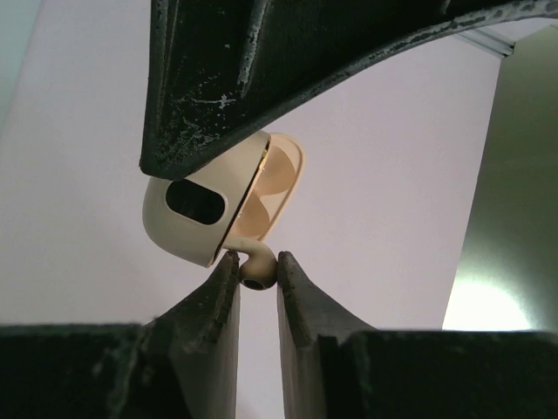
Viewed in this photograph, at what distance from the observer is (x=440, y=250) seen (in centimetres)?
81.3

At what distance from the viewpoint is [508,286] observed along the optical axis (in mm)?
1297

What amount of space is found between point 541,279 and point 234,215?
1523mm

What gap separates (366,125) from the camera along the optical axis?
0.77 meters

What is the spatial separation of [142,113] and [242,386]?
545 mm

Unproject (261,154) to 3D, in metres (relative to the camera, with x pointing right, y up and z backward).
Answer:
(-0.006, 0.018, -0.120)

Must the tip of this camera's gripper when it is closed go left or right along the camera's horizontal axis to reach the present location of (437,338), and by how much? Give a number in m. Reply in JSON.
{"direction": "right", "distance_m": 0.023}

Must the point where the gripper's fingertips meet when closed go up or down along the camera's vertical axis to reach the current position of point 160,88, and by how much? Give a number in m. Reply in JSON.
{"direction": "up", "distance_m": 0.050}

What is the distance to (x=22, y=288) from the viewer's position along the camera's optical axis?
0.61 metres

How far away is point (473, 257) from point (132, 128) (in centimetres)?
112.3

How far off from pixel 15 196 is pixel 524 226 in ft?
4.78

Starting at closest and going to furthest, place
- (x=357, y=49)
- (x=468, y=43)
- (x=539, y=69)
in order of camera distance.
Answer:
(x=357, y=49)
(x=468, y=43)
(x=539, y=69)

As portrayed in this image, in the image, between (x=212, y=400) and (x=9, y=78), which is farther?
(x=9, y=78)

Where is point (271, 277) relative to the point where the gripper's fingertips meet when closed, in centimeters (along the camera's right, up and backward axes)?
(0.6, -0.7, 0.9)

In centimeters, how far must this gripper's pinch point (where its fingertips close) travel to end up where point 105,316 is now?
60.9

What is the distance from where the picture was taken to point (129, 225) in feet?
2.17

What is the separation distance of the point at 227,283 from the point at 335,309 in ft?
0.11

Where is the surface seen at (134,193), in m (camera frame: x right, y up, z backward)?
(-0.262, 0.029, -0.666)

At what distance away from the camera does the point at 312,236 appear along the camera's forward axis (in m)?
0.74

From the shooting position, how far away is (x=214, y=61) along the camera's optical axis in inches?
3.73

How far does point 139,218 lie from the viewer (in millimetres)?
668

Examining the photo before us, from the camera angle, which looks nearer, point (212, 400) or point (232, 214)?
point (212, 400)

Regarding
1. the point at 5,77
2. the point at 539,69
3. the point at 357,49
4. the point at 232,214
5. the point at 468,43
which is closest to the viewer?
the point at 357,49

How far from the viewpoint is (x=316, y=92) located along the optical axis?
97 mm

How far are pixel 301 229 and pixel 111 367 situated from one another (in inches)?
27.63

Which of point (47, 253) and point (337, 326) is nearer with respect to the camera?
point (337, 326)

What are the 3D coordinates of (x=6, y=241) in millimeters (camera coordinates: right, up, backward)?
(-462, -54, -607)
